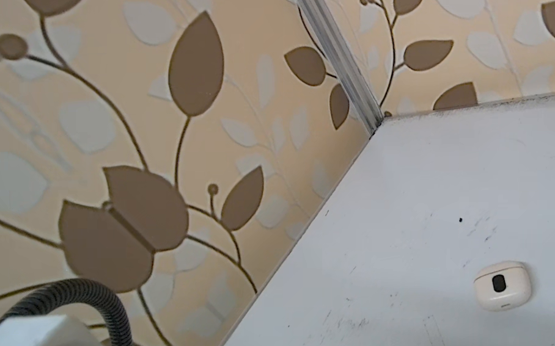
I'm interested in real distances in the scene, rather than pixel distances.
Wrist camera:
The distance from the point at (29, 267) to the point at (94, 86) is 21.1 cm.
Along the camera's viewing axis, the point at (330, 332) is 48.8 cm out.
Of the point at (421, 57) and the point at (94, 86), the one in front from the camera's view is the point at (94, 86).
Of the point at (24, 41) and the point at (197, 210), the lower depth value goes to the point at (24, 41).
